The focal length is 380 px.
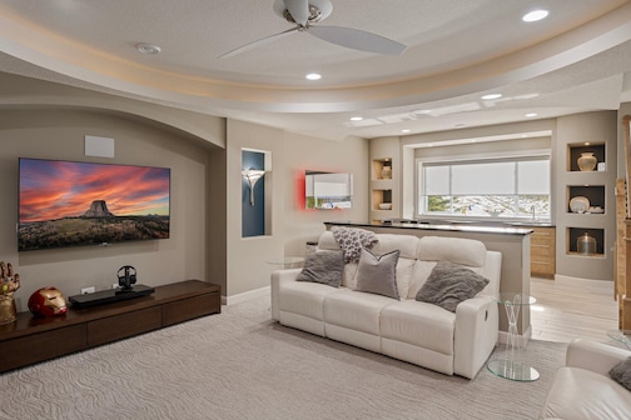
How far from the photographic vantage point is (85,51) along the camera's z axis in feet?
11.3

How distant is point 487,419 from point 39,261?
13.5 ft

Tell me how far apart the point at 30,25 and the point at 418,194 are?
7.30 m

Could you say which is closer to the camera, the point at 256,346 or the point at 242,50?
the point at 242,50

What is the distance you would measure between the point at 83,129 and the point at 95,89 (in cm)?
55

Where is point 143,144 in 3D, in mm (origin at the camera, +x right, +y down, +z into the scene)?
(-2099, -797, 4505)

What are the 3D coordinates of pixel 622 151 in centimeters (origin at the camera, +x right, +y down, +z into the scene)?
(441, -83, 569)

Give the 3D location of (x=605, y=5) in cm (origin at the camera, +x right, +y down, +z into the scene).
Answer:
(208, -148, 287)

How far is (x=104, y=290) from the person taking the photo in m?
4.11

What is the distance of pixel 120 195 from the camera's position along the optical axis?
4.15 meters

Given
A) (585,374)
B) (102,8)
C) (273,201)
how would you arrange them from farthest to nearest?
(273,201), (102,8), (585,374)

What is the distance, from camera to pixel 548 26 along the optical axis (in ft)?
10.5

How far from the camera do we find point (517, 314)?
3.76 meters

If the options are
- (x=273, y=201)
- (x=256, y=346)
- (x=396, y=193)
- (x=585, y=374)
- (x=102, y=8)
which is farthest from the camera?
(x=396, y=193)

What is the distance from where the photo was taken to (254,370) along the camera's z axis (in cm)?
308

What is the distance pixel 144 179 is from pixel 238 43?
6.64 feet

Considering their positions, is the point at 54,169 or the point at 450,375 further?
the point at 54,169

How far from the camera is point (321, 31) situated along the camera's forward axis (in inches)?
100

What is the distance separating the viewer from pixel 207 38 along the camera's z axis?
3.23 meters

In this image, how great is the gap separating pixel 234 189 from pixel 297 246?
1858mm

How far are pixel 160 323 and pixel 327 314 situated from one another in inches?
71.7

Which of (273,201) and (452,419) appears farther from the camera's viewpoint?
(273,201)

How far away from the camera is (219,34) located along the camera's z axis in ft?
10.4
